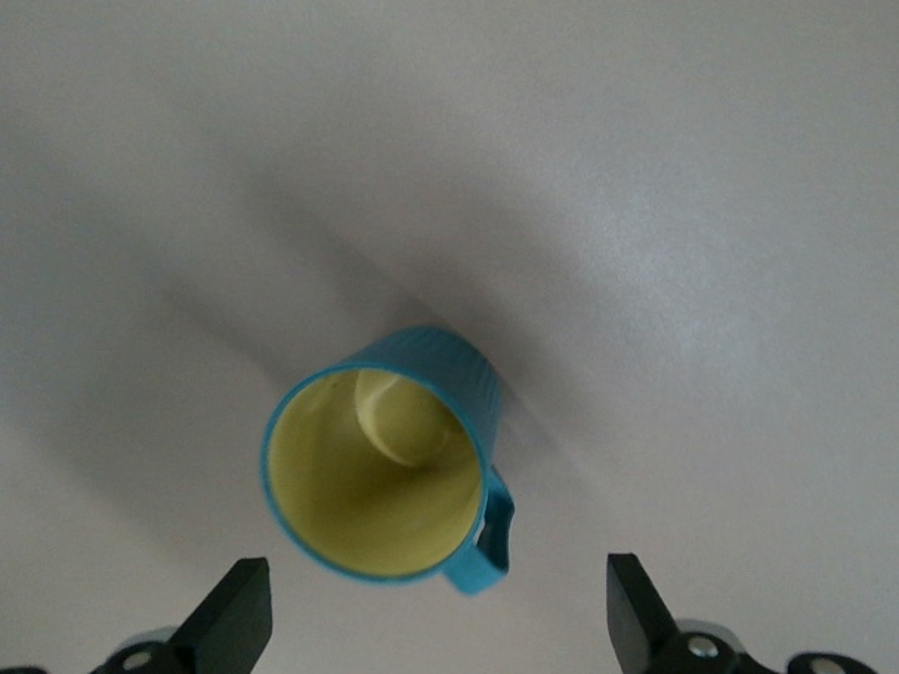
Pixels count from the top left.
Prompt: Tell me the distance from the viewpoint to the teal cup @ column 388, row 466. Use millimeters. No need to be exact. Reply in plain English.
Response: Looks like 280 millimetres.

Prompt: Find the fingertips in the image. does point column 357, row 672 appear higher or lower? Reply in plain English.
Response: In the image, point column 357, row 672 appears lower than the fingertips.

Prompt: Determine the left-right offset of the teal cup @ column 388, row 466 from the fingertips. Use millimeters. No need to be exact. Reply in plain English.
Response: For the teal cup @ column 388, row 466: 31 millimetres to the left.

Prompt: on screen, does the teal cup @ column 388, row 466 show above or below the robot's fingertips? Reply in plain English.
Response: In the photo, the teal cup @ column 388, row 466 is above the robot's fingertips.

